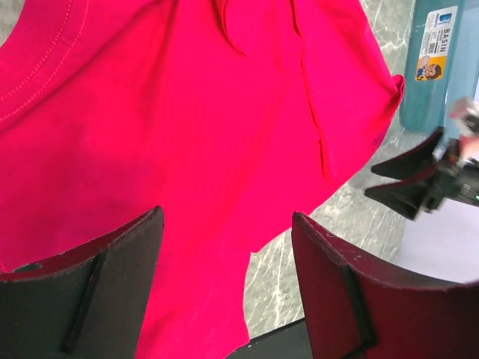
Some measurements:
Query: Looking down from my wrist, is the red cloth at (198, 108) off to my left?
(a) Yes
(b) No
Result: a
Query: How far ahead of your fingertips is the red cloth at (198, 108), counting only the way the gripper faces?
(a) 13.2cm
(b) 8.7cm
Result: a
